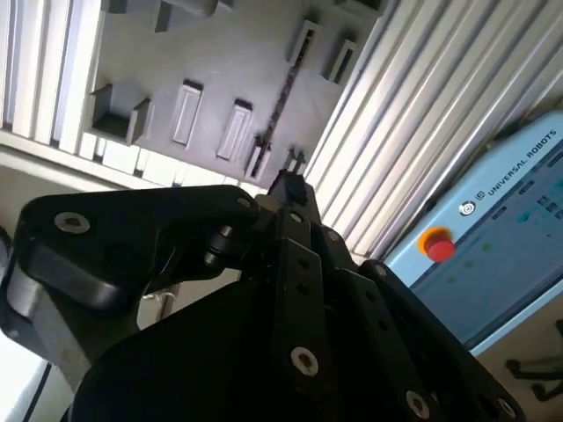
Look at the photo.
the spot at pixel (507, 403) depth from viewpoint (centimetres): 8
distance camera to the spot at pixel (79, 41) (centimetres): 29
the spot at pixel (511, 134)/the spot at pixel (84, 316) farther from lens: spot at pixel (511, 134)
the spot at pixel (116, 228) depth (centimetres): 8
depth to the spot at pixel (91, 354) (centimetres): 6
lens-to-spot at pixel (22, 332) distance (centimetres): 7
